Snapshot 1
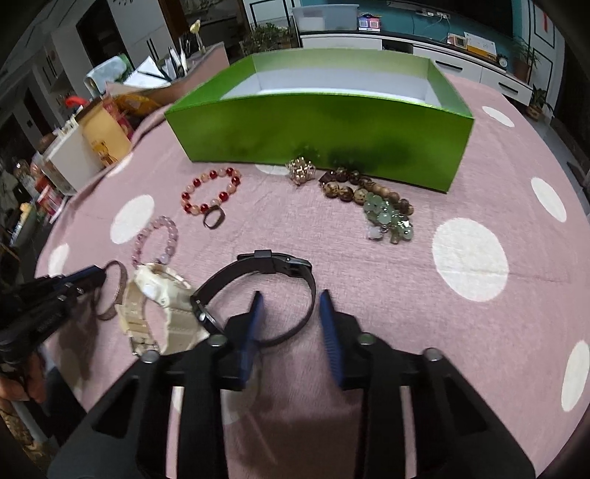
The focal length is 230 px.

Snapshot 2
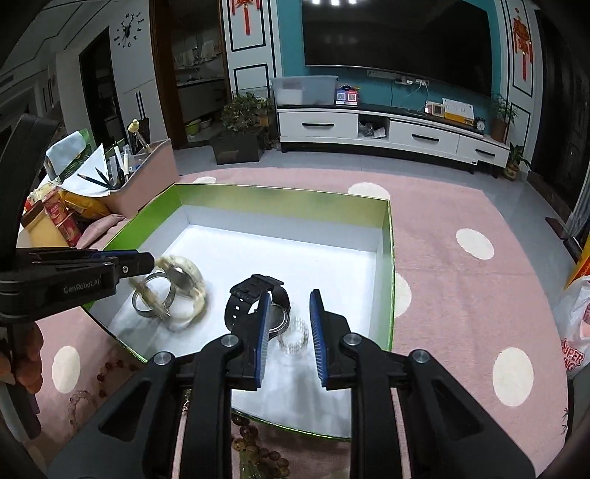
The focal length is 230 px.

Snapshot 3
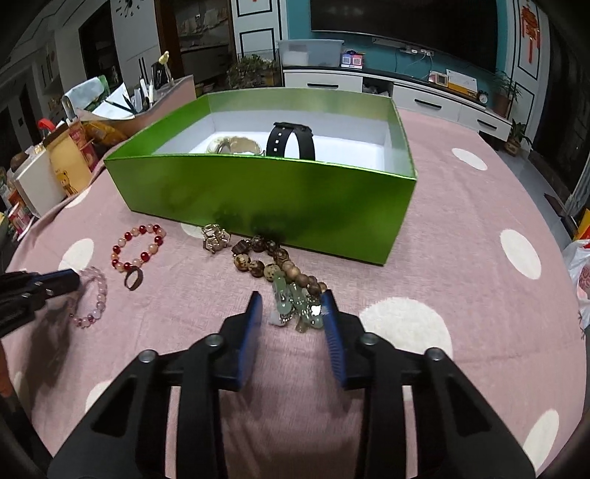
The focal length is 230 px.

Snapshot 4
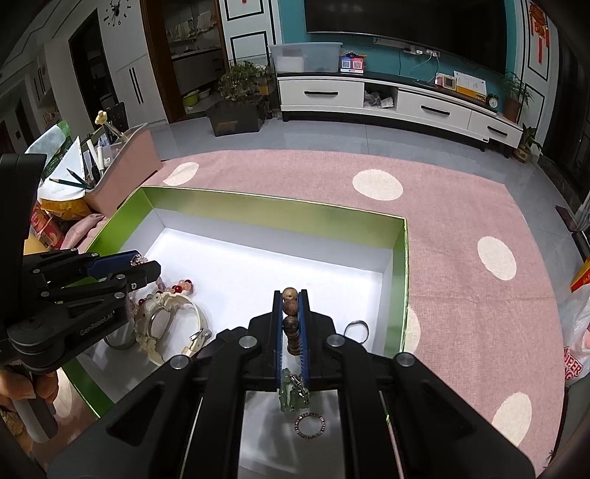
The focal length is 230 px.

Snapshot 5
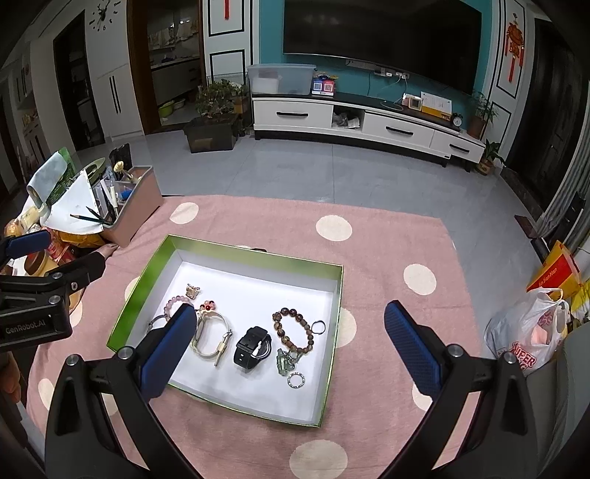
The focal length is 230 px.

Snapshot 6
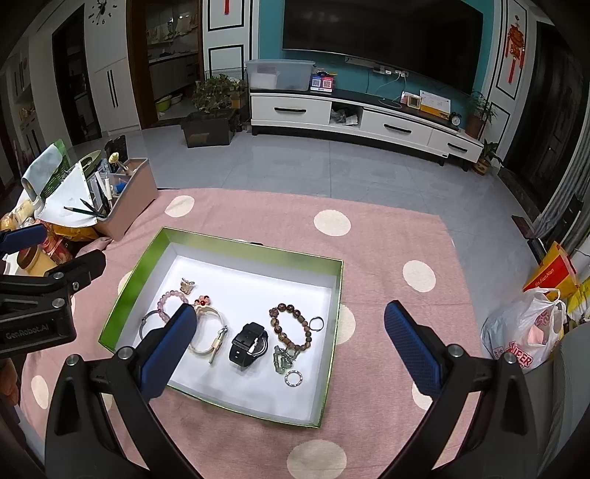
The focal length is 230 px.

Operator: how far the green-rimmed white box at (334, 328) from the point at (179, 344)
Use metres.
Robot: 0.186 m
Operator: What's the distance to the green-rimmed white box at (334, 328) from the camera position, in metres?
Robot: 0.235 m
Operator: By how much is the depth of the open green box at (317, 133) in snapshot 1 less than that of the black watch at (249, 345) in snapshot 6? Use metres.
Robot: 0.059 m
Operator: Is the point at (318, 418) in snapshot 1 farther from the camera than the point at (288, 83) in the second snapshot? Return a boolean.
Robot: false
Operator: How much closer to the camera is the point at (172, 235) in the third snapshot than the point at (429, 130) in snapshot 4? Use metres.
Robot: 1.157 m
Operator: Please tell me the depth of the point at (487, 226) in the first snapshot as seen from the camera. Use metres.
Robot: 0.135 m
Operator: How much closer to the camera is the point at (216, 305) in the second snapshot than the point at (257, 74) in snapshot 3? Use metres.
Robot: 1.325 m
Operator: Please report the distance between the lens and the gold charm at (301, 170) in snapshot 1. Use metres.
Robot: 0.179 m
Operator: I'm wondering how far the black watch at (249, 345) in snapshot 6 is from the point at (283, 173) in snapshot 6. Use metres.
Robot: 1.246 m
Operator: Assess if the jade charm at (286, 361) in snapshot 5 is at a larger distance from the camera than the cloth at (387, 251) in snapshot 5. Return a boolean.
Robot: false
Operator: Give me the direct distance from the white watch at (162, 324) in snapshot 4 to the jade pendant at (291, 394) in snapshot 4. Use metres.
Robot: 0.125 m
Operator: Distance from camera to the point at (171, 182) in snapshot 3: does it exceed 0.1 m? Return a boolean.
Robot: true
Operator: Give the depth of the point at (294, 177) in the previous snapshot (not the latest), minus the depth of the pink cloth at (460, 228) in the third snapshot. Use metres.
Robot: 1.203 m
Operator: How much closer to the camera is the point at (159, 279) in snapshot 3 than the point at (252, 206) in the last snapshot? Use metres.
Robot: 0.303 m
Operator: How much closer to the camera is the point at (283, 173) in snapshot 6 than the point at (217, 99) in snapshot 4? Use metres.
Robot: 1.206 m
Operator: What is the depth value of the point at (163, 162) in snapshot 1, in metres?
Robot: 0.264 m
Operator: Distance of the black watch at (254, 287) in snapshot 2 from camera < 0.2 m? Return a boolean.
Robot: true
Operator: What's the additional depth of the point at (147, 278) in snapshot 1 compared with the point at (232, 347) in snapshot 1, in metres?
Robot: 0.035 m
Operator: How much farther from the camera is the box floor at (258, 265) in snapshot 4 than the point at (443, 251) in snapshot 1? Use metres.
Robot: 0.088 m
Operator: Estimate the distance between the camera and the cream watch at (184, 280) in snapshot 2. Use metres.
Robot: 0.206 m
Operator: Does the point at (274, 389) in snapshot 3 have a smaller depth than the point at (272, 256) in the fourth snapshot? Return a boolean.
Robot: true
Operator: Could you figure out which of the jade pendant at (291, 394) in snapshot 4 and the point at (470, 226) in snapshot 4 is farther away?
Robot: the point at (470, 226) in snapshot 4
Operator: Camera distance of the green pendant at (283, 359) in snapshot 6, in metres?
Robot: 0.260 m
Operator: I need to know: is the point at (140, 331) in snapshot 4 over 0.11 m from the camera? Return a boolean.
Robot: true
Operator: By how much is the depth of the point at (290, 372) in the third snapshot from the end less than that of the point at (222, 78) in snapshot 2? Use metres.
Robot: 2.880 m
